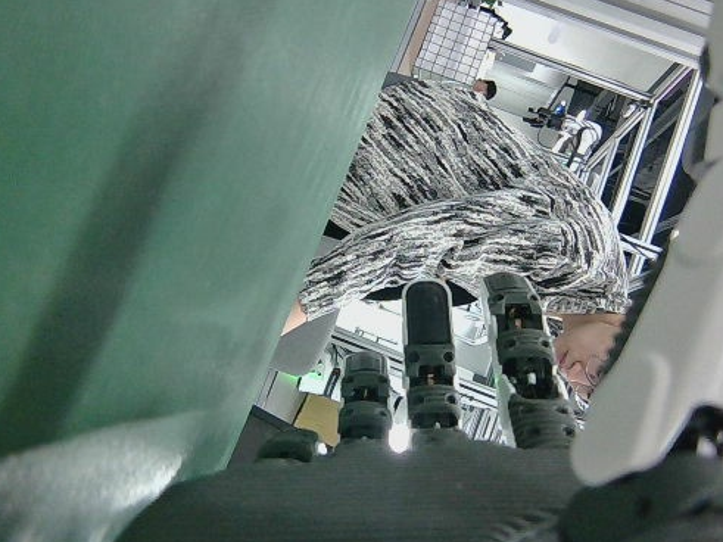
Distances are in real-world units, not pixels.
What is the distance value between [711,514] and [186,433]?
0.159 metres

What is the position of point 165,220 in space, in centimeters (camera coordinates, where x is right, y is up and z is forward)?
(-3.5, 0.9, 12.3)

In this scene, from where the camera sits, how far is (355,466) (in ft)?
0.355

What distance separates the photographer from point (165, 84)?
4.11 inches

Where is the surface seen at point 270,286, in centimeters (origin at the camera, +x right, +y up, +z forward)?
(-3.3, -0.6, 25.1)

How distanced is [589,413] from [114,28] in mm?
76

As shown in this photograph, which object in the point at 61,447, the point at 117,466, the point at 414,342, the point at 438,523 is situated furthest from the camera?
the point at 414,342

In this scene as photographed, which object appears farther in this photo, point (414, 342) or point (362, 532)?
point (414, 342)

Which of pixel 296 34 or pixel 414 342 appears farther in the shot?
pixel 414 342

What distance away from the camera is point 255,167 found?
0.165 m

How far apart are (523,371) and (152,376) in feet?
0.348

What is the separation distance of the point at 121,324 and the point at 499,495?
0.070 meters

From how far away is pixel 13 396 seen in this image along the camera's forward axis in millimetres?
95

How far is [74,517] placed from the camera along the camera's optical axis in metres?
0.132

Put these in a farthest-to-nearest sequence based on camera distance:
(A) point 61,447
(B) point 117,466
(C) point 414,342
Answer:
(C) point 414,342 → (B) point 117,466 → (A) point 61,447

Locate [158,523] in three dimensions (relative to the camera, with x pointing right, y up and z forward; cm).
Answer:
(-3.0, -3.7, 10.0)

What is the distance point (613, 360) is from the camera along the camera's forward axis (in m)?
0.087

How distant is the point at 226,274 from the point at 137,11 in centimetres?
9.3

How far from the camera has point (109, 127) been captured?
0.306 ft

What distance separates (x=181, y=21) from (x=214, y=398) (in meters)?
0.149

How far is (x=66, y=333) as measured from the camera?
10.3 cm

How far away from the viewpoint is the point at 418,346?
23.5 cm

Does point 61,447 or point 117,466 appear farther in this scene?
point 117,466
